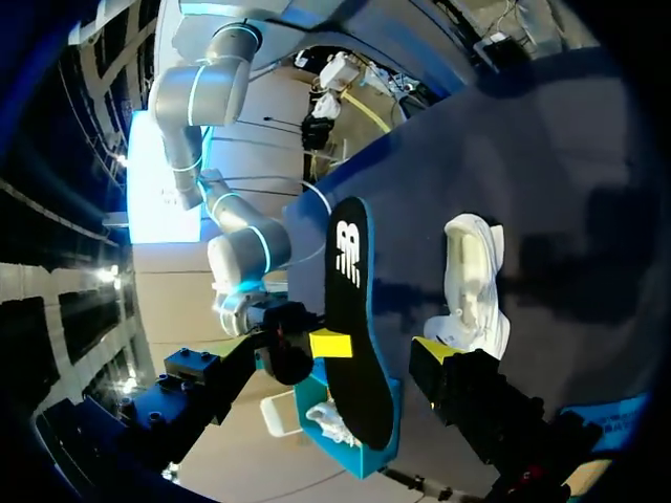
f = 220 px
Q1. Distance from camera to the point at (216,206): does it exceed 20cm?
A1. Yep.

